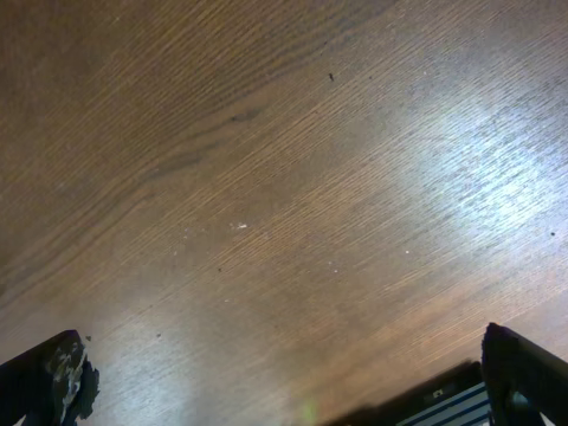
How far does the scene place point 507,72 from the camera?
0.838 ft

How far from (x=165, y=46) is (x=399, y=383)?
14.35 inches

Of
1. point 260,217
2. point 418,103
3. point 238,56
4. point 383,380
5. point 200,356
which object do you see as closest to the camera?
point 238,56

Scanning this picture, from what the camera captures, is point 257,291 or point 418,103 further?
point 257,291

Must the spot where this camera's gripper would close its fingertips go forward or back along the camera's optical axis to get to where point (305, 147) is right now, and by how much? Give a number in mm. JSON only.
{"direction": "forward", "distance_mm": 173}

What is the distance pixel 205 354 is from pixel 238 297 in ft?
0.24

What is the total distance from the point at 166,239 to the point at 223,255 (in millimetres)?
45

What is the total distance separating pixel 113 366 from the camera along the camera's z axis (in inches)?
13.68

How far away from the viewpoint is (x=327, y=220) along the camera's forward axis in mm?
295

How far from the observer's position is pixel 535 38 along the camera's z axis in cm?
24.7

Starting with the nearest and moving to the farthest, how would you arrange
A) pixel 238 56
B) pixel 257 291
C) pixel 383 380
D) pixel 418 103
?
pixel 238 56 → pixel 418 103 → pixel 257 291 → pixel 383 380

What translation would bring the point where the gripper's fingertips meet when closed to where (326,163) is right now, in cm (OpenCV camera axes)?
(3.4, -6.9, 17.9)

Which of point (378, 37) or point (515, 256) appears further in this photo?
point (515, 256)

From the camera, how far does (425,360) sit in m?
0.37

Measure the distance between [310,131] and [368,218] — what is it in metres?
0.08

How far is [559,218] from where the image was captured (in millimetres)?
310

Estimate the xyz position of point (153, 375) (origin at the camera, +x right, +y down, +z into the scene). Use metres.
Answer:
(-0.123, 0.153, 0.356)

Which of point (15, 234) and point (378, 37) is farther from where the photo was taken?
point (15, 234)

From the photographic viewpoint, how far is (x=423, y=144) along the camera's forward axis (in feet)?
0.90

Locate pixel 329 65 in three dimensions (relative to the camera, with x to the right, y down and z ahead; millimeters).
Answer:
(29, -94, 244)

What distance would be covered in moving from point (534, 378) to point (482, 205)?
0.829 feet

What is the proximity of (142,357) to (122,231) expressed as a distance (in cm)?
13.3

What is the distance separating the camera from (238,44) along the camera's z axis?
234 millimetres

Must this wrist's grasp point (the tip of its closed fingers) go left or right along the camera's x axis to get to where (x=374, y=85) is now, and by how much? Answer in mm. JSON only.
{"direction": "right", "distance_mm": 63}

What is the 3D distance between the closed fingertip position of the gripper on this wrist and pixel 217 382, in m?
0.31

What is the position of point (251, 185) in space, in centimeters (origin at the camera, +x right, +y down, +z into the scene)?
(-2.4, -2.0, 27.7)

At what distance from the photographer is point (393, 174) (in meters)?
0.28
